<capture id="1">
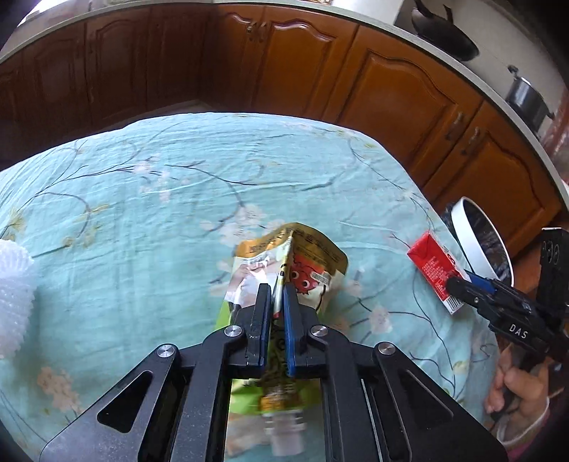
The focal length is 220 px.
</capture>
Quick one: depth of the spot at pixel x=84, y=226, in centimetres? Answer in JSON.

{"estimate_cm": 13.1}

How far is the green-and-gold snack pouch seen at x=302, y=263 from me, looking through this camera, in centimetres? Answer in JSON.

{"estimate_cm": 13.7}

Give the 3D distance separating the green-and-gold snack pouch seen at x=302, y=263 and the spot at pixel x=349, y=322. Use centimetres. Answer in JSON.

{"estimate_cm": 5.9}

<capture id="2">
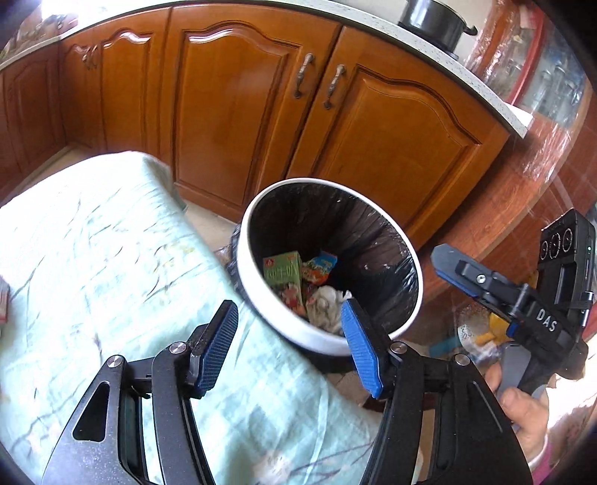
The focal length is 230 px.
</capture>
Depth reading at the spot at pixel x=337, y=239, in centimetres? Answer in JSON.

{"estimate_cm": 32.0}

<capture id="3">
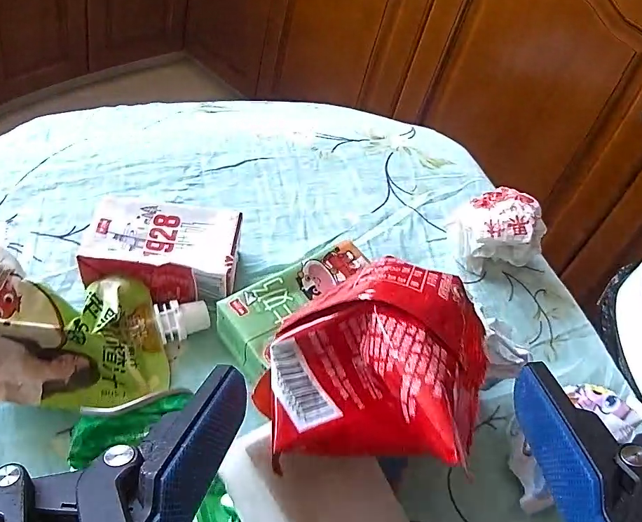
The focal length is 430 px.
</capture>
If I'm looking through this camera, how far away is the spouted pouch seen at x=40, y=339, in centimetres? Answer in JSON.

{"estimate_cm": 15.9}

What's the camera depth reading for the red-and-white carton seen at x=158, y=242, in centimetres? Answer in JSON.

{"estimate_cm": 21.0}

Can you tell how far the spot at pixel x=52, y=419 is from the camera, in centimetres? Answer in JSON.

{"estimate_cm": 16.3}

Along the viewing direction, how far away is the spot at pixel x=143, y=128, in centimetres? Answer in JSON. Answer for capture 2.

{"estimate_cm": 60.2}

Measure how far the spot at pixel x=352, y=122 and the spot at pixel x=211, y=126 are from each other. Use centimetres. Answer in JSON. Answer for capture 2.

{"estimate_cm": 36.9}

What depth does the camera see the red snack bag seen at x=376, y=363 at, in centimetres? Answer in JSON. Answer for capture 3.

{"estimate_cm": 11.4}

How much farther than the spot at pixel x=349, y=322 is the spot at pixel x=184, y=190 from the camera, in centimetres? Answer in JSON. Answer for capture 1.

{"estimate_cm": 3.4}

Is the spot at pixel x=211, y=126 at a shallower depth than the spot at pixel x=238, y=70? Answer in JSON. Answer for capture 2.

{"estimate": false}

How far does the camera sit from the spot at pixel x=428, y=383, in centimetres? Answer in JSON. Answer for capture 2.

{"estimate_cm": 5.9}

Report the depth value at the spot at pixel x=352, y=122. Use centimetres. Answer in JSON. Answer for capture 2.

{"estimate_cm": 44.2}

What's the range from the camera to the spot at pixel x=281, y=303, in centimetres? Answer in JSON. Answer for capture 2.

{"estimate_cm": 15.4}

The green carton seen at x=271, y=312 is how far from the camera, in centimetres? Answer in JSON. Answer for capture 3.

{"estimate_cm": 19.4}

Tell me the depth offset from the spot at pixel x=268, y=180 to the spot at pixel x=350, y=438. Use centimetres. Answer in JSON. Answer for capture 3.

{"estimate_cm": -18.9}

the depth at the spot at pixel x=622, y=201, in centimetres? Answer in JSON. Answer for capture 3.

{"estimate_cm": 55.0}

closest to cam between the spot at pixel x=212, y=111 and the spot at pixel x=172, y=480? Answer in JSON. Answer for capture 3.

{"estimate": "spot at pixel x=172, y=480"}

